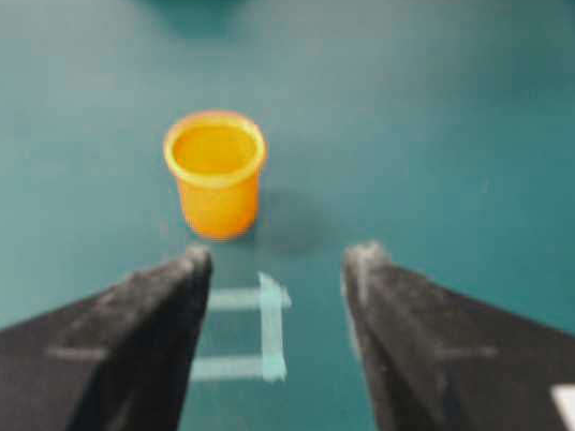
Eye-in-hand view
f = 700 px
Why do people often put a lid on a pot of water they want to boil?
The lid traps heat so the water boils sooner.
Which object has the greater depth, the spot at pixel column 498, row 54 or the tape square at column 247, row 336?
the spot at pixel column 498, row 54
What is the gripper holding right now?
Nothing
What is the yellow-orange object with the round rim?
It looks like a small cup.
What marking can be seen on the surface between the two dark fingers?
Pale straight strips form part of a square outline.
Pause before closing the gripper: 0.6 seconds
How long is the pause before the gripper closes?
0.6 seconds
